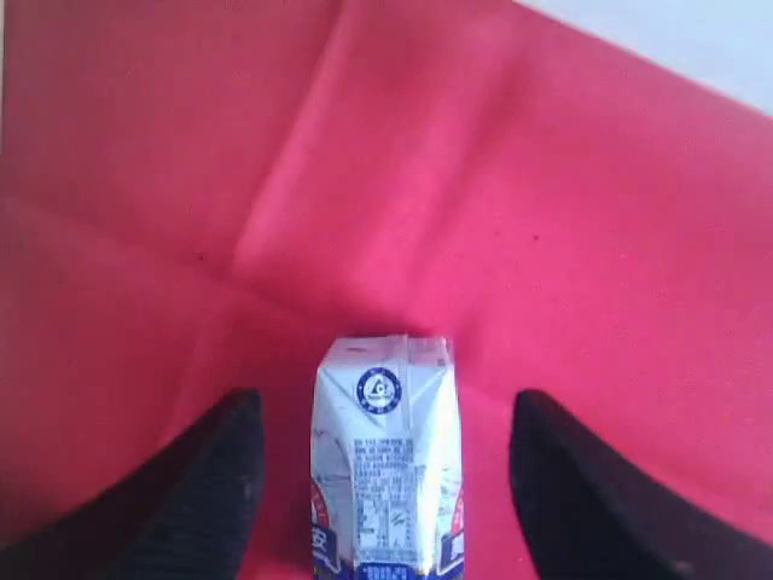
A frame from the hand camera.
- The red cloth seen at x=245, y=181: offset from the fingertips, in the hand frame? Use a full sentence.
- The arm brings its fingertips to the red cloth by translating the gripper 52 millimetres to the left, 25 millimetres up and 121 millimetres forward.
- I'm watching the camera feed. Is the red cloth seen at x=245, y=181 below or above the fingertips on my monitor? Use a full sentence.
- In the image, the red cloth seen at x=245, y=181 is above the fingertips.
